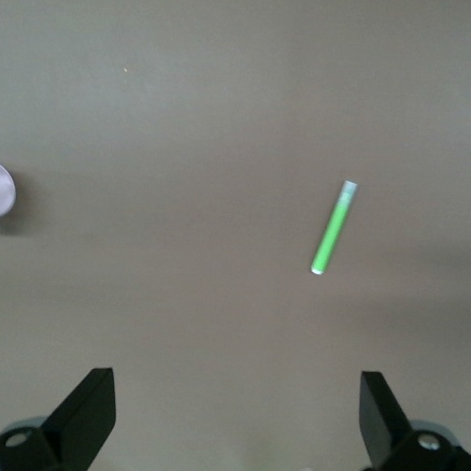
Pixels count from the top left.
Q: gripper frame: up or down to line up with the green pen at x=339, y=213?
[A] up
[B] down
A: [A] up
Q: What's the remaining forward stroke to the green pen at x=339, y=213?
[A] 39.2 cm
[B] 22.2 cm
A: [A] 39.2 cm
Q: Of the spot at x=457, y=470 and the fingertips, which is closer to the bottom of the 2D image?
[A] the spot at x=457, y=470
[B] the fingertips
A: [A] the spot at x=457, y=470
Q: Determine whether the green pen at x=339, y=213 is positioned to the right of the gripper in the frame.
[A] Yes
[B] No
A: [A] Yes
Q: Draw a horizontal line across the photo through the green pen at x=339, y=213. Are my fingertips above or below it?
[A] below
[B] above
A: [A] below
